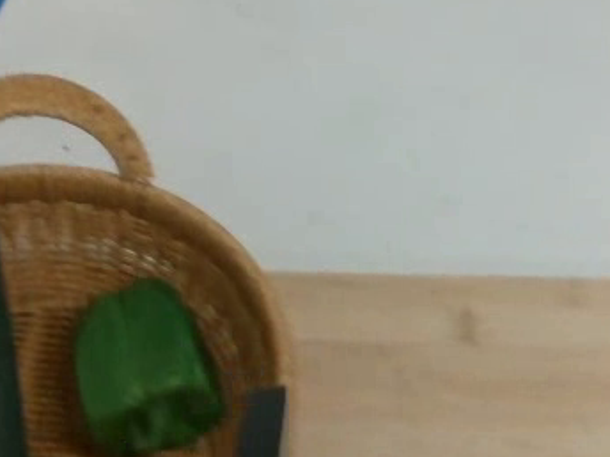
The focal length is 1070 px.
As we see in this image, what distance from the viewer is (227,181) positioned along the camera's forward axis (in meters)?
0.68

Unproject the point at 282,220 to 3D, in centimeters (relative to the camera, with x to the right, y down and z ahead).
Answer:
(-1.4, -0.5, 66.6)

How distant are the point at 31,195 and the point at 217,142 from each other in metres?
0.16

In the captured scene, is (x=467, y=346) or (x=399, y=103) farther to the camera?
(x=399, y=103)

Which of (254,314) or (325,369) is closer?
(254,314)

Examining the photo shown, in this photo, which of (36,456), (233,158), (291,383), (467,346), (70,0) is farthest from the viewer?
(70,0)

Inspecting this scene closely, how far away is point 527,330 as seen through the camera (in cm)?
60.9

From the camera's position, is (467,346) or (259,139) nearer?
(467,346)

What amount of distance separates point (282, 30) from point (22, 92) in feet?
0.87

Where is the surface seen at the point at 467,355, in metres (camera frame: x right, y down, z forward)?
(0.092, 0.072, 0.599)

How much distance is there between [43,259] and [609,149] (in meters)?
0.37

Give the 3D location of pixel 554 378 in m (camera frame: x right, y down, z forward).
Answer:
(0.139, 0.084, 0.592)

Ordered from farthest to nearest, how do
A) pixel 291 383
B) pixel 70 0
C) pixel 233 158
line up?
pixel 70 0
pixel 233 158
pixel 291 383

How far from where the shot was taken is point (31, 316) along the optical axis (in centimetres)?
59.7

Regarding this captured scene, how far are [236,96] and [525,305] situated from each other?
0.793 feet

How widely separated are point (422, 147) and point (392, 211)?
56 mm

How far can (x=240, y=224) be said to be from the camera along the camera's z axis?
2.177 ft

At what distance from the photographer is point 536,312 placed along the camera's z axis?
0.62 metres

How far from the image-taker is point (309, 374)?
1.933 ft

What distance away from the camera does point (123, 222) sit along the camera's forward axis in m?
0.58

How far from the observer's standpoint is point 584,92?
73.2 centimetres

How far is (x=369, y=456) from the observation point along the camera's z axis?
56.4cm

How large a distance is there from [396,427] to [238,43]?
0.31 m
